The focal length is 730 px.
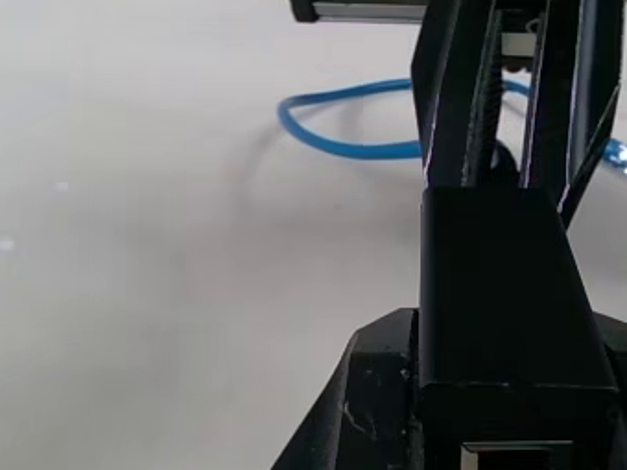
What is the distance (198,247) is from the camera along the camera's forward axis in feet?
0.862

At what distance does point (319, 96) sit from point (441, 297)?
0.913ft

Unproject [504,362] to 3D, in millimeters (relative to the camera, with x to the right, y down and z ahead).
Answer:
(18, 12, 67)

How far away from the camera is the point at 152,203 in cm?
27.8

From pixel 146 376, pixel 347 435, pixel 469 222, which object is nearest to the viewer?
pixel 347 435

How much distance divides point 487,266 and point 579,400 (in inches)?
0.83

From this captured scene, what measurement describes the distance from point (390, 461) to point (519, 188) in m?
0.046

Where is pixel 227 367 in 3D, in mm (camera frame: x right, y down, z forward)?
(-25, 40, 225)

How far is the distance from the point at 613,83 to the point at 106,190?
0.688ft

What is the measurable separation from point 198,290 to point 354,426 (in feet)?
0.611

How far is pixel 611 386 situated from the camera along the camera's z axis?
0.206ft

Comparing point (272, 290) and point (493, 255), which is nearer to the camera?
point (493, 255)

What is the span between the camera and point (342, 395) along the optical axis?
0.232ft

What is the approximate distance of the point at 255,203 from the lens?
0.930 ft

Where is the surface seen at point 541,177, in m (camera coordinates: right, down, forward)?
(0.036, -0.009, 0.114)

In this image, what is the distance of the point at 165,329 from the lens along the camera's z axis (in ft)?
0.768

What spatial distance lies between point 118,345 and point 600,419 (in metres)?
0.185

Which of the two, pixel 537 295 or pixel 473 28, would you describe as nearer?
pixel 537 295

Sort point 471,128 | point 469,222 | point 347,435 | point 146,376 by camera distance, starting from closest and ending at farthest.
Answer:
point 347,435
point 469,222
point 471,128
point 146,376

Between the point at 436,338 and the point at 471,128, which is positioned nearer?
the point at 436,338

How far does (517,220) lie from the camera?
0.287 ft

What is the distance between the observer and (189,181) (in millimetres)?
289

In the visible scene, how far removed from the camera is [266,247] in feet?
0.874
